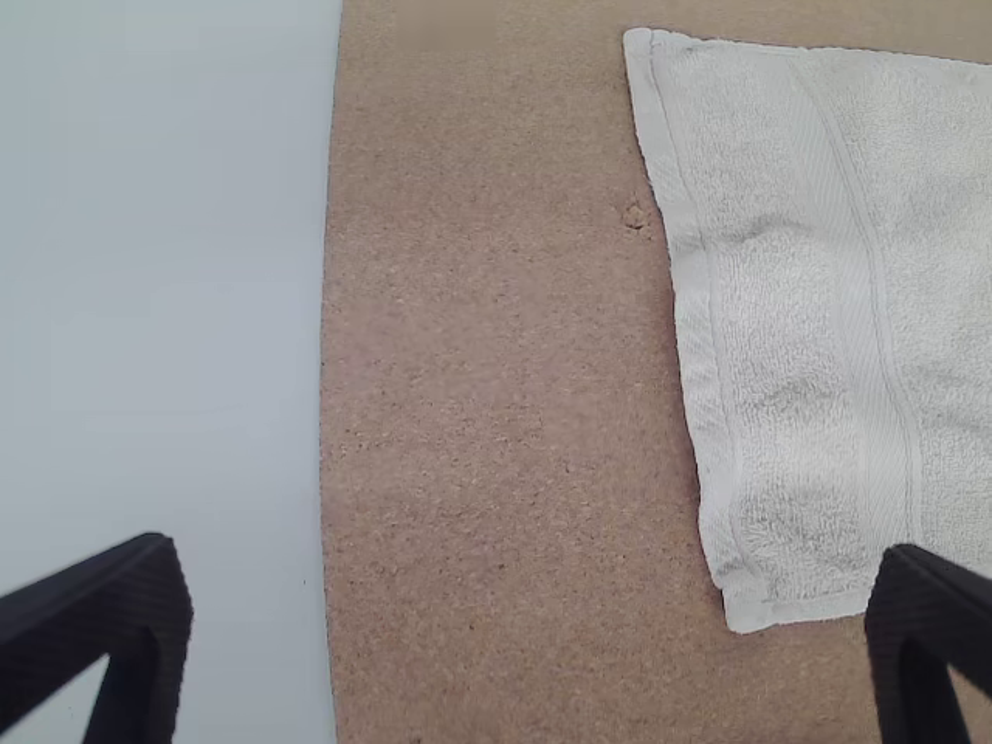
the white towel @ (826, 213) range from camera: 33 cm.
